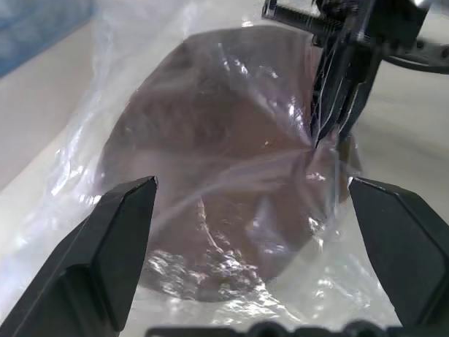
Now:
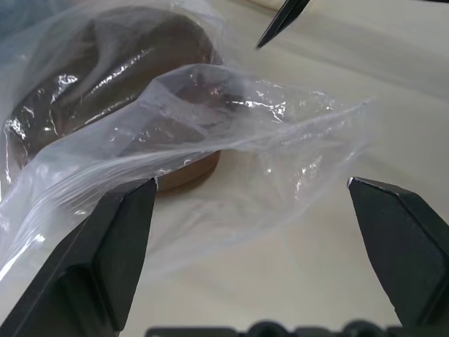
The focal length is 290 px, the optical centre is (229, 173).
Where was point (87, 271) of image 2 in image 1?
on the gripper
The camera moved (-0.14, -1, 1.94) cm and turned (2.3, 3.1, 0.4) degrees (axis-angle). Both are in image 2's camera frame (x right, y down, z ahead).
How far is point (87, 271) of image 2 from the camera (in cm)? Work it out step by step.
Match in image 1: it moves with the camera, so can't triangulate
Depth by eye ≈ 5.9 cm
